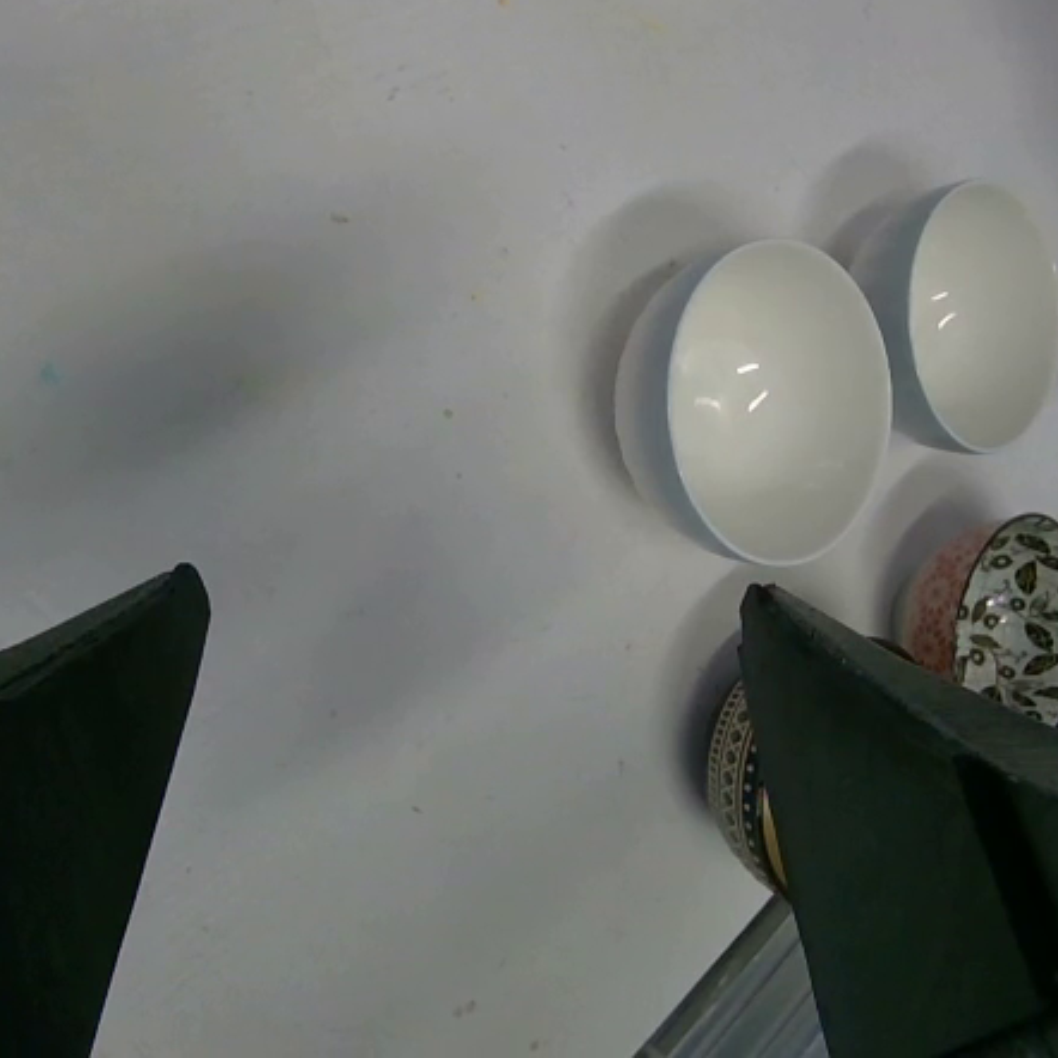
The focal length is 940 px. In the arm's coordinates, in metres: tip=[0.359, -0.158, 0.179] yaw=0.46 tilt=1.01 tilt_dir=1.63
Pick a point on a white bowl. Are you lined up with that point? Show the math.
White bowl: at (752, 377)
Spot straight below the gripper: (207, 546)
Error right in the image ≈ 0.216 m
Error up in the image ≈ 0.068 m
Image right, in the arm's axes = (cos(yaw), sin(yaw)) = (cos(0.46), sin(0.46)) = (0.896, 0.444)
Image up, in the arm's axes = (-sin(yaw), cos(yaw)) = (-0.444, 0.896)
Move = error right × image right + error up × image up = 0.216 × (0.896, 0.444) + 0.068 × (-0.444, 0.896) = (0.163, 0.157) m
Goal = tip + move = (0.359, -0.158) + (0.163, 0.157) = (0.522, -0.001) m
Length of the move = √(0.163² + 0.157²) = 0.226 m
Lined up (within 0.02 m)? 0.226 ≥ 0.02, so no
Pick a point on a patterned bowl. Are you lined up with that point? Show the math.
Patterned bowl: at (992, 613)
Spot straight below the gripper: (207, 546)
Error right in the image ≈ 0.407 m
Error up in the image ≈ -0.041 m
Image right, in the arm's axes = (cos(yaw), sin(yaw)) = (cos(0.46), sin(0.46)) = (0.896, 0.444)
Image up, in the arm's axes = (-sin(yaw), cos(yaw)) = (-0.444, 0.896)
Move = error right × image right + error up × image up = 0.407 × (0.896, 0.444) + (-0.041) × (-0.444, 0.896) = (0.383, 0.144) m
Goal = tip + move = (0.359, -0.158) + (0.383, 0.144) = (0.742, -0.014) m
Length of the move = √(0.383² + 0.144²) = 0.409 m
Lined up (within 0.02 m)? 0.409 ≥ 0.02, so no
